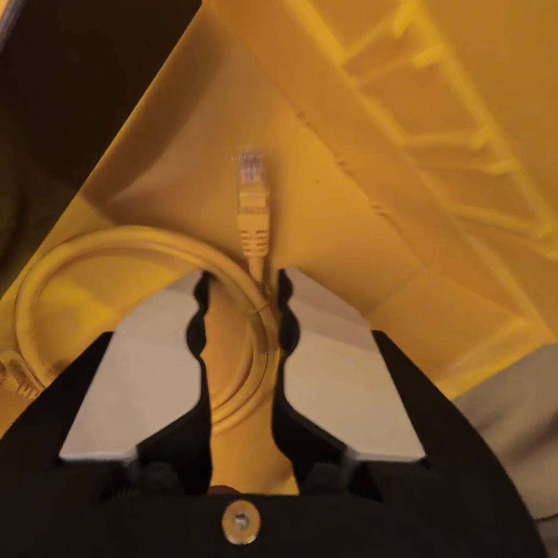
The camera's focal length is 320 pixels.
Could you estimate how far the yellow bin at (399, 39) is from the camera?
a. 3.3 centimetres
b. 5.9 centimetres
b

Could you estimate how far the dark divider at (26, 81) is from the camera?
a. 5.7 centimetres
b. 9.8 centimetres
a

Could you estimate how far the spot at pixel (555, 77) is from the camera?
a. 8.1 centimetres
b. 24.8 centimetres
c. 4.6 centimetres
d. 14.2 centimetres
c

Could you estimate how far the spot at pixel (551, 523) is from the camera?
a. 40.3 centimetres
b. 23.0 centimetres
b

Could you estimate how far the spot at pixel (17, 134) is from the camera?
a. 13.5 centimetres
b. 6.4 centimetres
b

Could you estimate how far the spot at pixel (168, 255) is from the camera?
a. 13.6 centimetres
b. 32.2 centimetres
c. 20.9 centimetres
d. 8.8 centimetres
a

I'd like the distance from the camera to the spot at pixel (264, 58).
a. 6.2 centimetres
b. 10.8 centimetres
b

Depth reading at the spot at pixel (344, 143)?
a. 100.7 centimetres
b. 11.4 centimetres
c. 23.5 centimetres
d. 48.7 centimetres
b

